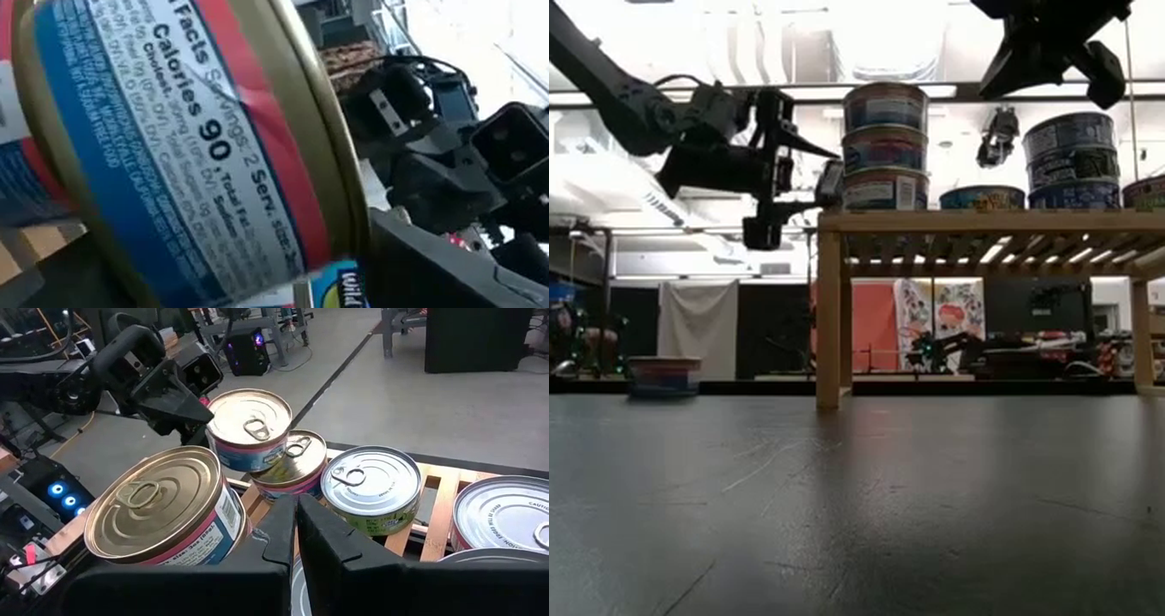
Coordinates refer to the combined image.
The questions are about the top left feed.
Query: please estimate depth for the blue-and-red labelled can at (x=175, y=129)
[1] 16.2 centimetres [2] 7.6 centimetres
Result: 2
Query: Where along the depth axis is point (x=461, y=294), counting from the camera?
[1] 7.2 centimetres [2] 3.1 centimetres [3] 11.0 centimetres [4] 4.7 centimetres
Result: 1
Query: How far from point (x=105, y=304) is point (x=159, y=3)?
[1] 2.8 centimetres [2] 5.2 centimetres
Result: 2
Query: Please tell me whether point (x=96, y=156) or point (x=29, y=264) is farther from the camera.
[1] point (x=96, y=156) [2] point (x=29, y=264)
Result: 2
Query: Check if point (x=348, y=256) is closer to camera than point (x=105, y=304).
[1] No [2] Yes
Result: 1
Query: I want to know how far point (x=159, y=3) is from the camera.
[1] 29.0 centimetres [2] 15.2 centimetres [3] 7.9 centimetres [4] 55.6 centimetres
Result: 3
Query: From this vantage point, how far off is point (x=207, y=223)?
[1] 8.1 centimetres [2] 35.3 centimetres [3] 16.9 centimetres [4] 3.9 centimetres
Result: 1
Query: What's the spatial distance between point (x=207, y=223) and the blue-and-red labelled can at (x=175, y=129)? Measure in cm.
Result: 1.8 centimetres
